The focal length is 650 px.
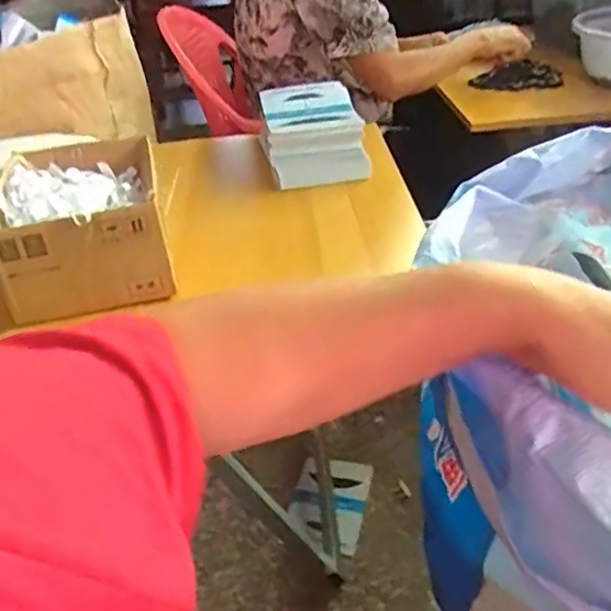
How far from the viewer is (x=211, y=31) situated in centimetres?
162.3

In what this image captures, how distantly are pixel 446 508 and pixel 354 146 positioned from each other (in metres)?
0.542

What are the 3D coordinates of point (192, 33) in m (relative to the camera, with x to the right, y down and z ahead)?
(-0.275, -0.665, 1.597)

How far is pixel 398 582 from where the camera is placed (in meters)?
0.990

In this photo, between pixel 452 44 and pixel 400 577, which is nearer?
pixel 400 577

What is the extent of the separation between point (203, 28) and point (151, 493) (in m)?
1.597

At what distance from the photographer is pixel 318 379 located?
11.52 inches

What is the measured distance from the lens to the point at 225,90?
173.0cm

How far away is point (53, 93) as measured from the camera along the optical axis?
1026 mm

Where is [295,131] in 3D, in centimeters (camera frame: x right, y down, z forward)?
(-1.4, -23.3, 87.3)

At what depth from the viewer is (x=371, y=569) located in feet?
3.298

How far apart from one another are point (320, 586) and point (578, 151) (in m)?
0.776

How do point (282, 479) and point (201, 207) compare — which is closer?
point (201, 207)

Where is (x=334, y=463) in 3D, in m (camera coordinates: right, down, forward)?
(0.053, 0.286, 1.185)

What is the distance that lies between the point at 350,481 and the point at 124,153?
0.674 meters

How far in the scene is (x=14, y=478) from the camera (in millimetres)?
175

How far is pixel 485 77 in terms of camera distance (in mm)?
1388

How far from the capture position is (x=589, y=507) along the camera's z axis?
269 millimetres

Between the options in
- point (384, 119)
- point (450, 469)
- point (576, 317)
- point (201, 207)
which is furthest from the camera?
point (384, 119)

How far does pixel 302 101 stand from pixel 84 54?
1.191ft

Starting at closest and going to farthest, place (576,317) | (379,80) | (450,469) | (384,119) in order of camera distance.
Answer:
(576,317)
(450,469)
(379,80)
(384,119)

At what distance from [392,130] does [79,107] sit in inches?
27.16
